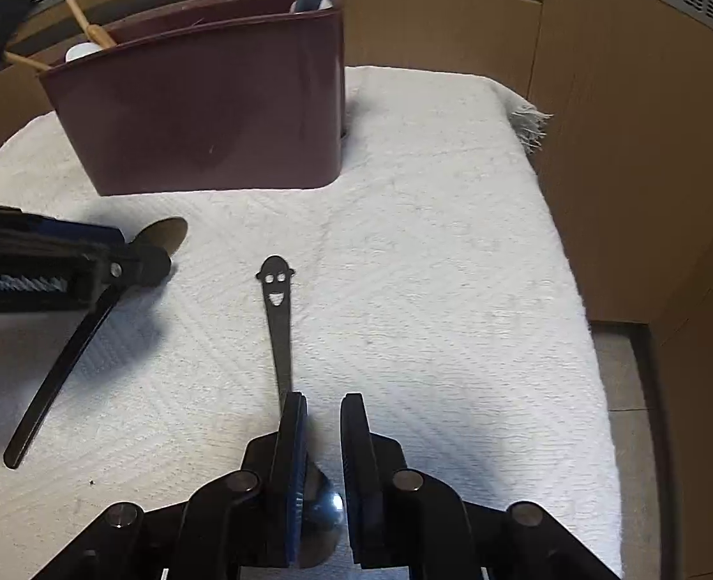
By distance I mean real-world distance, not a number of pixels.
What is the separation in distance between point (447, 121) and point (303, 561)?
0.954ft

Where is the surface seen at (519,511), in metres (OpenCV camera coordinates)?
(0.034, 0.044, 0.066)

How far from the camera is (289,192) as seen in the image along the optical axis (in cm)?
22.2

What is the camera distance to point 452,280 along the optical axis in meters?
0.182

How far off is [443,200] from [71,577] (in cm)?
22.7

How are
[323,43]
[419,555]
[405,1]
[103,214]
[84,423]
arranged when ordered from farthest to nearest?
[405,1] → [103,214] → [323,43] → [84,423] → [419,555]

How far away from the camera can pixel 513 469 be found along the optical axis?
0.418 feet

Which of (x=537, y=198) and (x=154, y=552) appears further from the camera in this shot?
(x=537, y=198)

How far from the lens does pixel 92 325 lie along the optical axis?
0.163 m

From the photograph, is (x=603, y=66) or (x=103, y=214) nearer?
(x=103, y=214)

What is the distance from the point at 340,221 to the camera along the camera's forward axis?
20.6 centimetres

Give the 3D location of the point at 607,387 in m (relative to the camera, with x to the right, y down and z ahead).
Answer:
(0.513, 0.189, 0.660)

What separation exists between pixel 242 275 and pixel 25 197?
245mm

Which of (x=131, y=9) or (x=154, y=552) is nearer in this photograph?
(x=154, y=552)

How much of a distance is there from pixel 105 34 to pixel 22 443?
264mm

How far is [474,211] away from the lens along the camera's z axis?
212 millimetres

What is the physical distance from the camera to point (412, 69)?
352 millimetres

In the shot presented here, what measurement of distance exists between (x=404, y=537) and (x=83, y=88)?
25.2 centimetres

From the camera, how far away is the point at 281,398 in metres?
0.145

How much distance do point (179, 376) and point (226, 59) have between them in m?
0.147

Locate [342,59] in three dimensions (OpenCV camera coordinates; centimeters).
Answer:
(-0.5, -13.2, 19.8)

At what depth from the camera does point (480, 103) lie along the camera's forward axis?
0.302 m

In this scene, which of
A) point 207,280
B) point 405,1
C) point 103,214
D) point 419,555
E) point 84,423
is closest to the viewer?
point 419,555
